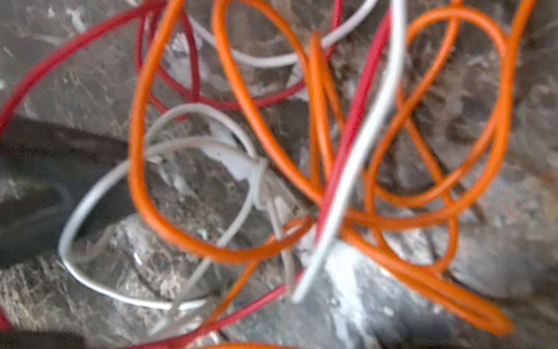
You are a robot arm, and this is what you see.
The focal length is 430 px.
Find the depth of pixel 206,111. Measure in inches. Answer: 4.7
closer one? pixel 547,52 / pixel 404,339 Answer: pixel 547,52
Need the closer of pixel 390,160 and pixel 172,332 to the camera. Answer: pixel 390,160
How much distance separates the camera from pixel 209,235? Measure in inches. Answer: 5.0
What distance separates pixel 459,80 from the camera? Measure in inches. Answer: 3.1
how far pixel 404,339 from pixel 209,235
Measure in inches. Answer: 2.4
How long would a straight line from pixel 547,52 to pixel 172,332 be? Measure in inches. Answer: 4.9
